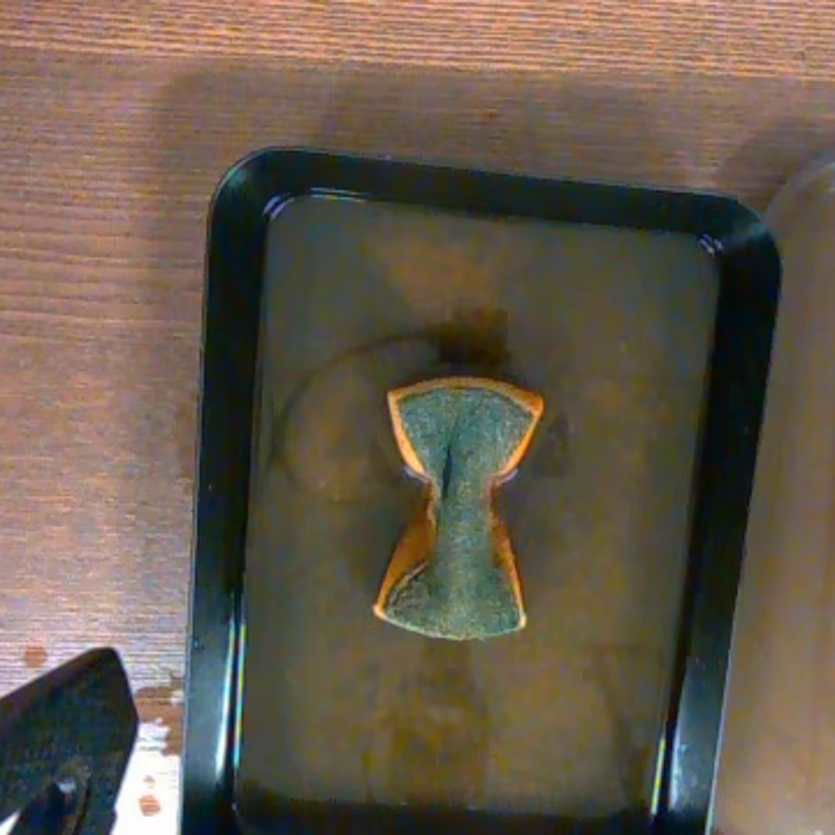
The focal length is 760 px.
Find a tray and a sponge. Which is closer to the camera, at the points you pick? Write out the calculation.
Tray: pixel (625, 265), depth ~ 28.7 cm
Sponge: pixel (465, 418), depth ~ 26.1 cm
Compare the depths: 26.1 < 28.7
Answer: sponge
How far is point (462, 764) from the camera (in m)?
0.305
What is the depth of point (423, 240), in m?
0.283
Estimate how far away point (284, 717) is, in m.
0.299
